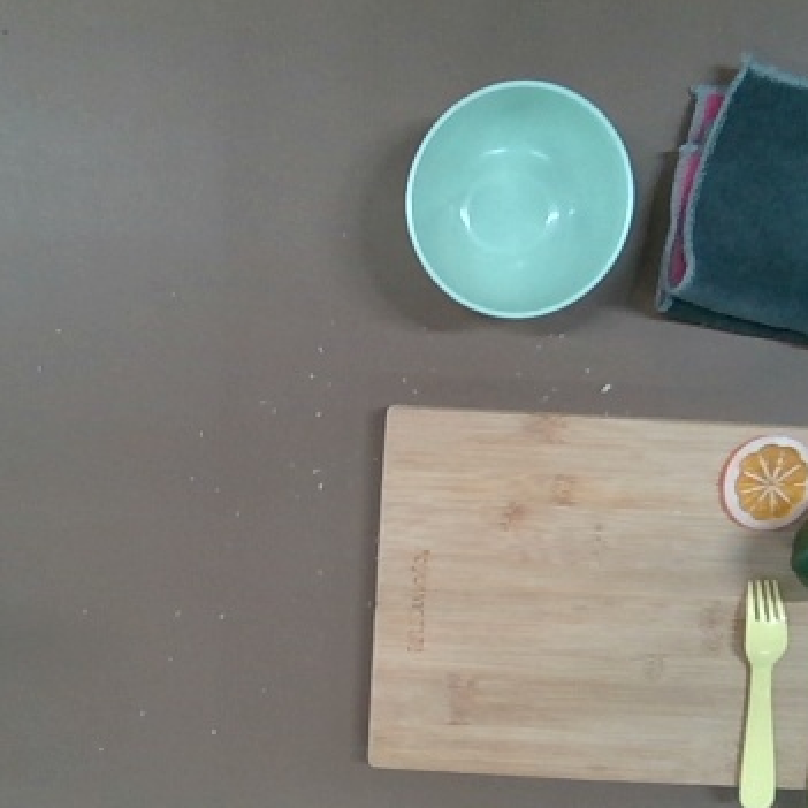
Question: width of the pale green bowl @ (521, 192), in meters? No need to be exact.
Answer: 0.12 meters

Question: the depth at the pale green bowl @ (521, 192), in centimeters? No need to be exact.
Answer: 50 centimeters

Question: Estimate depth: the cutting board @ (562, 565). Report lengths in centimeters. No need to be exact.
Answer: 55 centimeters

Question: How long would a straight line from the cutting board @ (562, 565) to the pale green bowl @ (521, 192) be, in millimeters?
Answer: 222 millimeters

